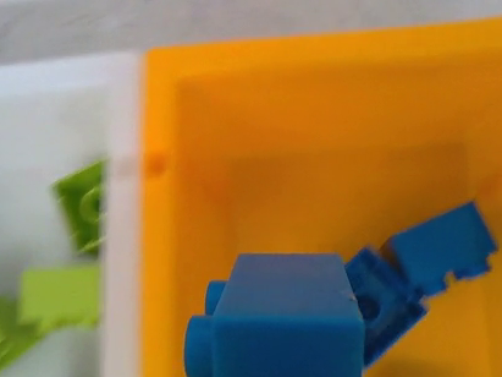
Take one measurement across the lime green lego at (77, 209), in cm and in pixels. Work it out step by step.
Real size ≈ 3.1 cm
Endpoints: (77, 250), (78, 171)
Apparent size = sqrt((78 - 77)^2 + (250 - 171)^2) = 79 px
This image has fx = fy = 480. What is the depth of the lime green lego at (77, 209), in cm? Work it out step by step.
Distance = focal length * real size / apparent size = 480 * 3.1 / 79 = 18.8 cm
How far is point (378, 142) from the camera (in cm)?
18.7
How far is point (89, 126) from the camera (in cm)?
17.0
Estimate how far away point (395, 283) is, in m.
0.168
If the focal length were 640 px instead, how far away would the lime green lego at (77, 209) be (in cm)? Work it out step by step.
Distance = focal length * real size / apparent size = 640 * 3.1 / 79 = 25.1 cm
